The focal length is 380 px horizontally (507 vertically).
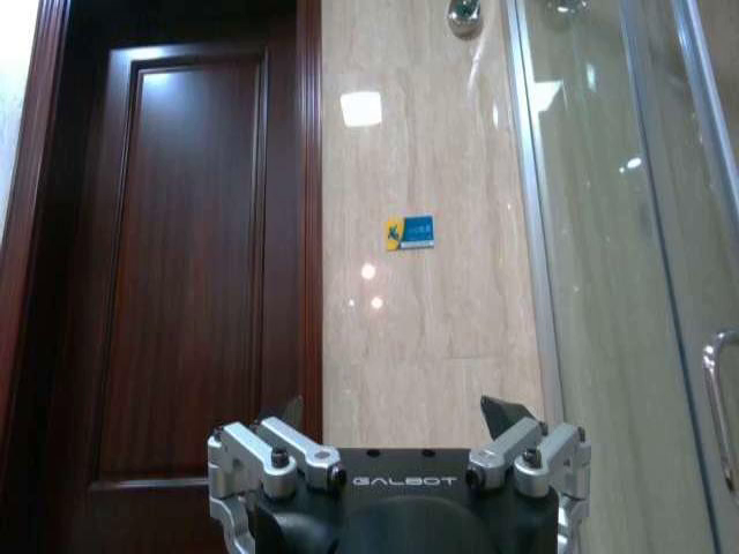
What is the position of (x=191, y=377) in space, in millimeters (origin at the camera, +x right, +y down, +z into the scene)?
(-470, 189, 970)

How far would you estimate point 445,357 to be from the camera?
83.6 cm

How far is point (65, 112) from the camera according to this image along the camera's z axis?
1.03 meters

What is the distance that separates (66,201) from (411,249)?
94.7 cm

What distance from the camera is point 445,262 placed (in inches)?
34.47

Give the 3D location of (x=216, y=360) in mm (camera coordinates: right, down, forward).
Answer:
(-405, 155, 973)

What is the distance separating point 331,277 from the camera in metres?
0.89

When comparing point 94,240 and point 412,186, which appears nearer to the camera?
point 412,186

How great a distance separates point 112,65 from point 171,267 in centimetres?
52.9

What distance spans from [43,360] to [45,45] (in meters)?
0.64

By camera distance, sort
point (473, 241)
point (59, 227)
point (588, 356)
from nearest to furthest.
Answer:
point (588, 356) → point (473, 241) → point (59, 227)

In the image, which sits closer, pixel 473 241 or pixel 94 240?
pixel 473 241

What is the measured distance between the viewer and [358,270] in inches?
34.87

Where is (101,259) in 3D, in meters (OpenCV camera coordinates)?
(-0.754, -0.045, 1.038)

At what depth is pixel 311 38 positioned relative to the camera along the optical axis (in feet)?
3.27

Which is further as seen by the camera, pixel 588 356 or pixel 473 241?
pixel 473 241

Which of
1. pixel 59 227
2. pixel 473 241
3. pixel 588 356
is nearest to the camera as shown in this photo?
pixel 588 356

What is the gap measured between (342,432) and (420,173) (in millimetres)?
492

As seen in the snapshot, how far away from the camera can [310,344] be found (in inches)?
33.33

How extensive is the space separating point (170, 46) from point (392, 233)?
82.0cm

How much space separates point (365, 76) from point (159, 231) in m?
0.65

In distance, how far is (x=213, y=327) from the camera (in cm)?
98.8

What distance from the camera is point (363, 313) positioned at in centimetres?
86.6
